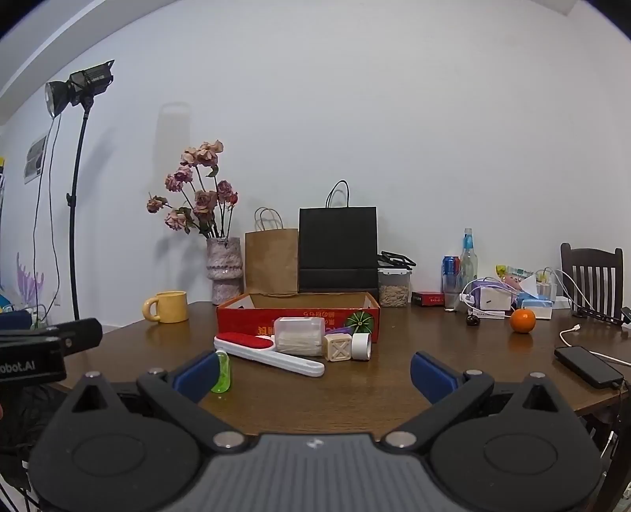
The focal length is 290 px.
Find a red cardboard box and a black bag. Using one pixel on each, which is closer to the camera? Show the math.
Red cardboard box: at (251, 313), depth ≈ 56.9 cm
Black bag: at (336, 239), depth ≈ 92.4 cm
Compare the depths: 56.9 < 92.4
Answer: red cardboard box
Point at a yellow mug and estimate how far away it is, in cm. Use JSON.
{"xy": [172, 308], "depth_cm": 72.6}
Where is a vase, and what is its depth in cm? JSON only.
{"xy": [224, 265], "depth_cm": 97.4}
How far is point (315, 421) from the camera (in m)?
0.299
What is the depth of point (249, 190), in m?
1.056
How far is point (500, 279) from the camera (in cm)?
90.4
